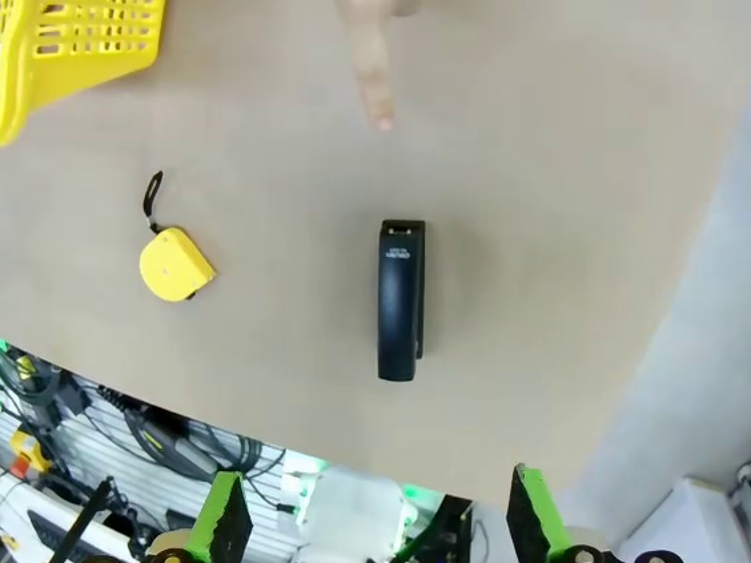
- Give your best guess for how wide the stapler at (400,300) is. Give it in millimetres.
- Probably around 33 mm.
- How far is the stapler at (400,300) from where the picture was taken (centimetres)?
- The depth is 34.2 cm.
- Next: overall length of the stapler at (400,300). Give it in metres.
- My estimate is 0.119 m.
